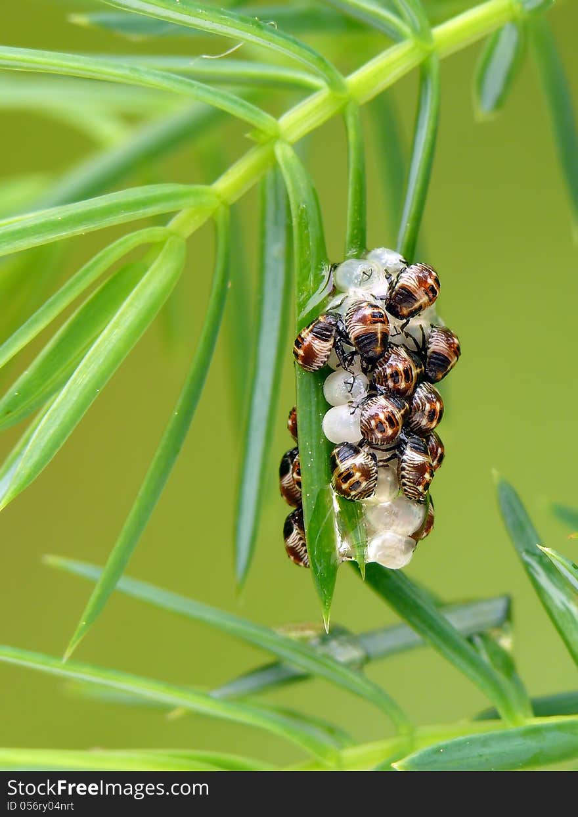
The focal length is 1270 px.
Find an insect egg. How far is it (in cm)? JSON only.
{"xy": [397, 516], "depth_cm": 3.1}
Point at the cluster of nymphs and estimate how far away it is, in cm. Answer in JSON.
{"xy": [377, 402], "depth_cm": 2.9}
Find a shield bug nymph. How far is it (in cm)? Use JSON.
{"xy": [367, 330], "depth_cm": 3.0}
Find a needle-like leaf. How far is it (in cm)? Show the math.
Location: (312, 382)
Edge pixels: (289, 146), (328, 624)
Apparent size = √((328 − 289)² + (624 − 146)²) = 480 px
Actual size ≈ 1.2 cm
Distance = focal length × actual size ÷ apparent size = 1270 × 1.2 ÷ 480 = 3.2 cm
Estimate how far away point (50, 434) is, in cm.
2.9
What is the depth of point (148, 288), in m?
0.03
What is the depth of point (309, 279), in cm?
3.1
